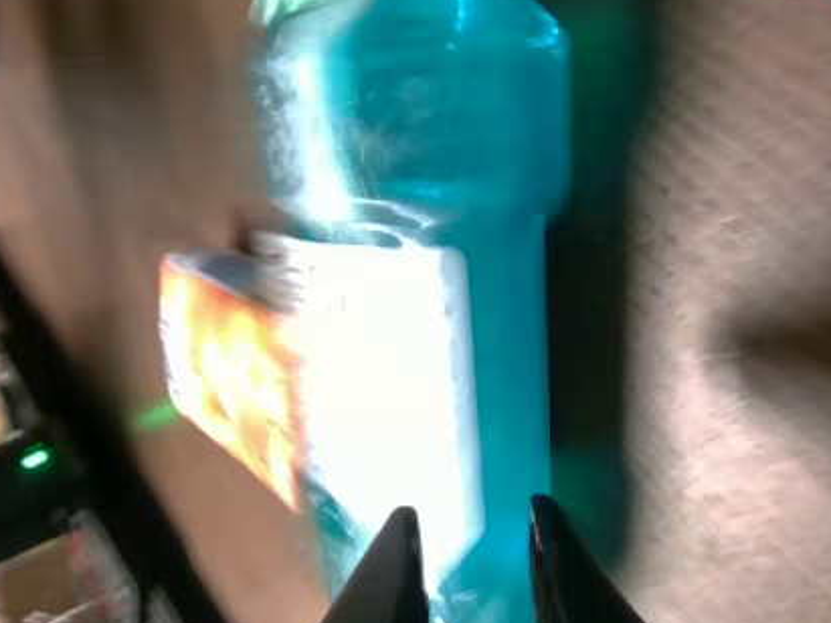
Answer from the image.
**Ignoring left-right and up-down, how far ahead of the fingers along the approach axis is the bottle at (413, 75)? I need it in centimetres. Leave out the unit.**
2.9

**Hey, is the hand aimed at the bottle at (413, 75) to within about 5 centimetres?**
no

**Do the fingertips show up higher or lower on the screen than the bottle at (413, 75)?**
lower

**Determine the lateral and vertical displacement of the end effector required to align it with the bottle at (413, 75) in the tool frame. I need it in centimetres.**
0.6 to the left; 6.3 up

